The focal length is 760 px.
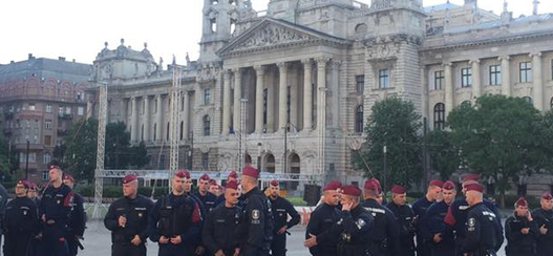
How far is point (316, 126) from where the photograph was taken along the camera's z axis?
77.2 metres

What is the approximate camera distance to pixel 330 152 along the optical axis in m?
75.9

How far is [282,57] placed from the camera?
7960 centimetres

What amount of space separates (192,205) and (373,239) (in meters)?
3.22

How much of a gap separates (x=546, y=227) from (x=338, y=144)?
6135 cm

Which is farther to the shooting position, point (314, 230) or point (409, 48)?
point (409, 48)

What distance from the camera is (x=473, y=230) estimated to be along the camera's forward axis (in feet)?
39.8

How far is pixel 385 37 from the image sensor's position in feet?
240

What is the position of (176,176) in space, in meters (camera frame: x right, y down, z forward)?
(-1.73, 0.85, 13.20)

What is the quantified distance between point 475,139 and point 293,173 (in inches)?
949

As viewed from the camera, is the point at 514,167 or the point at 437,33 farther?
the point at 437,33

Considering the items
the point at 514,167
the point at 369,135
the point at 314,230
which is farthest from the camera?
the point at 369,135

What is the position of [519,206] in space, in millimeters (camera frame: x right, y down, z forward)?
(4866, 1562, 15082)

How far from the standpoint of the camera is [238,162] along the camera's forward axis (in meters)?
77.1

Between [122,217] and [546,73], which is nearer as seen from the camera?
[122,217]

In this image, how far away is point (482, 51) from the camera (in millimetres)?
70344

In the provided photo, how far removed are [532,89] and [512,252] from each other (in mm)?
55659

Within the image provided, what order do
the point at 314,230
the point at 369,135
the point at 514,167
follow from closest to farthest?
the point at 314,230
the point at 514,167
the point at 369,135

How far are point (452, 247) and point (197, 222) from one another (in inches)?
186

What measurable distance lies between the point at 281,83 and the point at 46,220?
63871 mm

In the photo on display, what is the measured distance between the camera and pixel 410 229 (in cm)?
1431

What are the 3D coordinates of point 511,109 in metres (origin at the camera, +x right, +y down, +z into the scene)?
(17.12, -1.34, 54.73)

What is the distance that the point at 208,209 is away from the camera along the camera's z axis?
15822 millimetres
